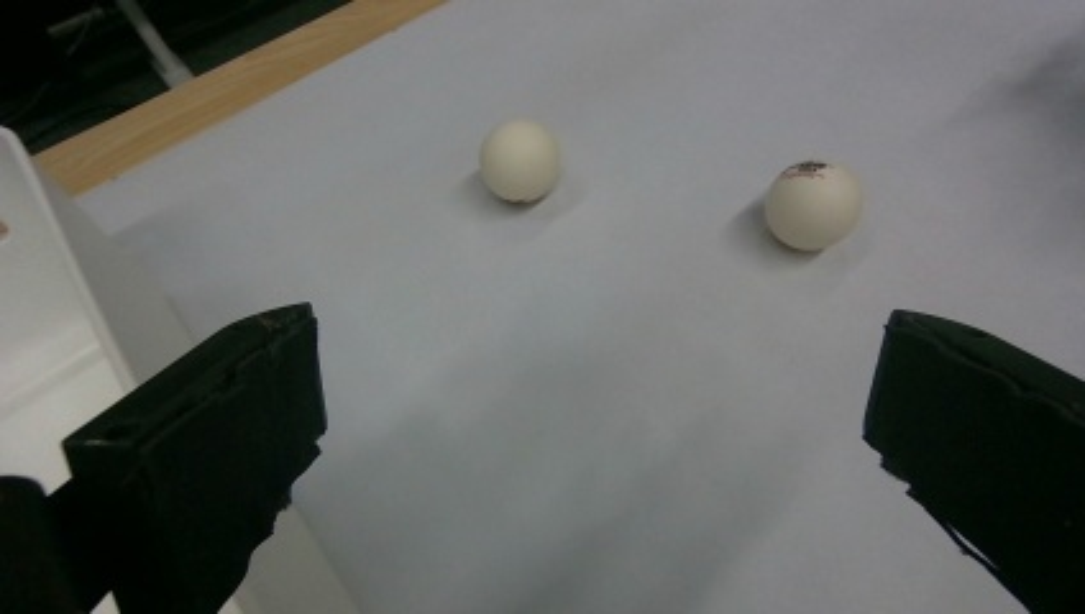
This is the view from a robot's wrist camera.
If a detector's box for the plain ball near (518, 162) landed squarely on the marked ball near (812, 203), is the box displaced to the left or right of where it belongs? right
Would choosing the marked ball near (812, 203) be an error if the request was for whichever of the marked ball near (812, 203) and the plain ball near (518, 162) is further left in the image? yes
